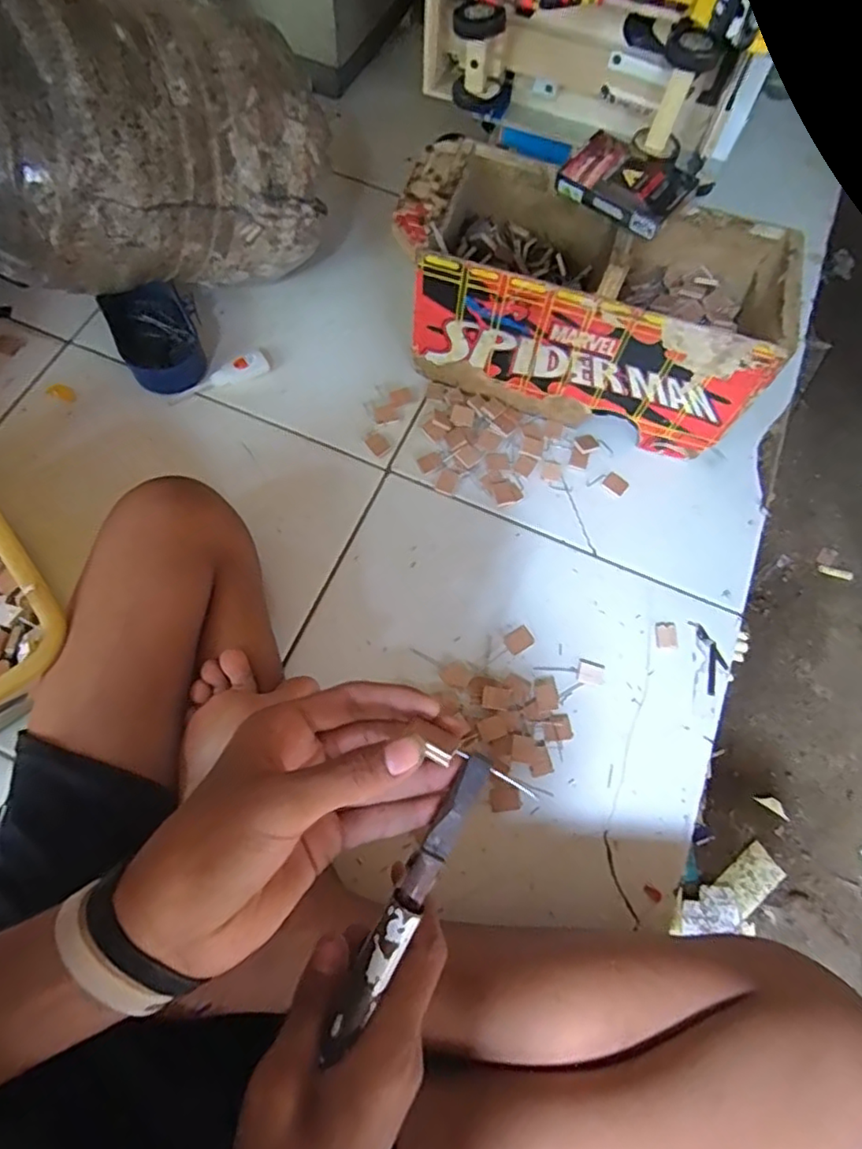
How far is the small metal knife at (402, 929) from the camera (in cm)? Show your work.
Edges: (480, 756), (324, 1067)
True span across the view ≈ 15.5 cm
Apparent span = √((480 - 324)² + (1067 - 756)²) = 348 px
Focal length ≈ 600 px
Distance = focal length · true span / apparent span = 600 · 15.5 / 348 = 26.7 cm
